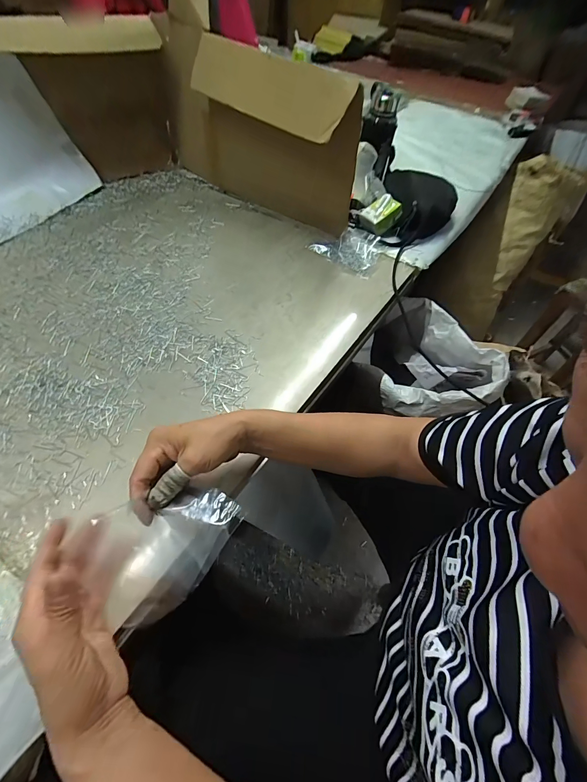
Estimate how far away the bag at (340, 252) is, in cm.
67.0
